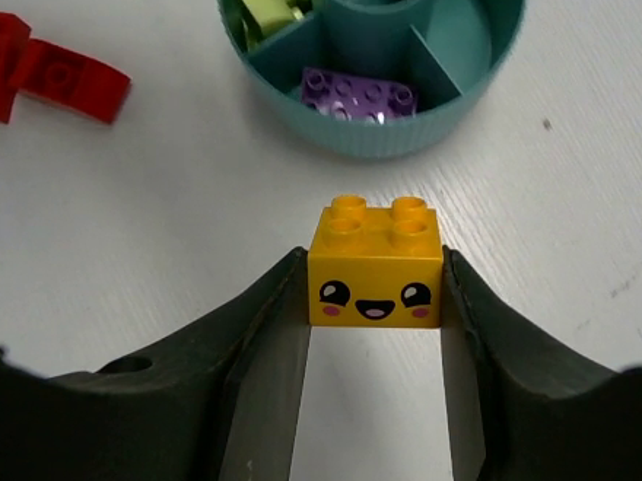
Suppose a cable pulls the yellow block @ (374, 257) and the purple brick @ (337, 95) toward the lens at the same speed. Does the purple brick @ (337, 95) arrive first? No.
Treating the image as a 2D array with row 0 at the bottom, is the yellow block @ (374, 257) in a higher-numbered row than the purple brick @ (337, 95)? No.
